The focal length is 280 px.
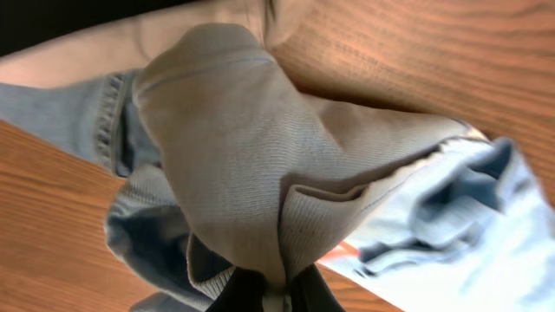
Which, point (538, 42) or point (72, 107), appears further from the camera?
point (538, 42)

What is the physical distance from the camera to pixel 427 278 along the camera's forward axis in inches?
10.17

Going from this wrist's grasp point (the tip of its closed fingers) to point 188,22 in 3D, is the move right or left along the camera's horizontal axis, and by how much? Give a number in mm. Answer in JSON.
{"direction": "left", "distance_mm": 45}

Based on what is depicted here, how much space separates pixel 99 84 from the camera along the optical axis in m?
0.183

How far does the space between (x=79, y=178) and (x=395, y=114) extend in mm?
269

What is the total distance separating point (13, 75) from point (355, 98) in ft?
0.689

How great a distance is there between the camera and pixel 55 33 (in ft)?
0.423

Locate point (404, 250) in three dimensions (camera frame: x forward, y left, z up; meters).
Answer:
(0.242, -0.109, -0.081)

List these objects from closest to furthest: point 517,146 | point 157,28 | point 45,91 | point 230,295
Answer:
1. point 230,295
2. point 157,28
3. point 45,91
4. point 517,146

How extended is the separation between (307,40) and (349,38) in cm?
3.1

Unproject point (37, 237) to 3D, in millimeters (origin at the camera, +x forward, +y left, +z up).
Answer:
(268, 231, -78)

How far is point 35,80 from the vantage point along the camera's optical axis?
149mm

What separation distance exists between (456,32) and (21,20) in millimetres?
257

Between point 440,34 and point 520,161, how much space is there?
12.9cm

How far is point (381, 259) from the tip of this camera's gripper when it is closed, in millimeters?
186

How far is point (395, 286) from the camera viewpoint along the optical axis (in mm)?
264

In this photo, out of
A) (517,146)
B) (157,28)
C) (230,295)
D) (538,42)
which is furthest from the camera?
(517,146)

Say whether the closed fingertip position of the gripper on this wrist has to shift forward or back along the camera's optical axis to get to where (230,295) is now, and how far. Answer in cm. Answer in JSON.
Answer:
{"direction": "back", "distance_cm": 3.5}

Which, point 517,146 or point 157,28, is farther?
point 517,146

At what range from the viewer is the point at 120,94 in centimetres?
19.1

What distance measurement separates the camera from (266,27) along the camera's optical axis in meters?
0.187

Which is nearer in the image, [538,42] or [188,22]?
[188,22]

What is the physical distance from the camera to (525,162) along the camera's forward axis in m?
0.243

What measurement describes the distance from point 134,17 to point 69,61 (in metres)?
0.043

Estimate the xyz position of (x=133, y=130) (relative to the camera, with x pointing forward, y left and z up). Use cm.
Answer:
(20.4, 10.5, 1.9)

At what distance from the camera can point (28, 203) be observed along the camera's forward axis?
0.827 feet

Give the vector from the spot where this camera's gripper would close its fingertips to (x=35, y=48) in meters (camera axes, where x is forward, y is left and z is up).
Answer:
(0.037, 0.114, 0.085)
